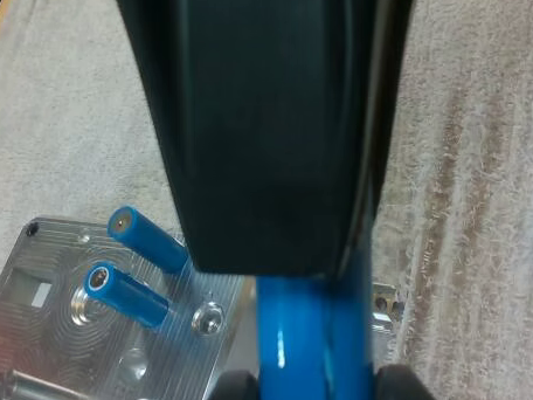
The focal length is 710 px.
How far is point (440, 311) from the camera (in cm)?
36.9
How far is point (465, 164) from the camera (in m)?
0.403
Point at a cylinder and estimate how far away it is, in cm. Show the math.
Position in the image: (318, 346)
Opposite edges: (259, 356), (371, 353)
Size in pixels = sqrt((371 - 259)**2 + (356 - 353)**2) = 112 px
Actual size ~ 1.5 cm
Depth = focal length * actual size / size in pixels = 710 * 1.5 / 112 = 9.5 cm
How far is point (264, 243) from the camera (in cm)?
9.0
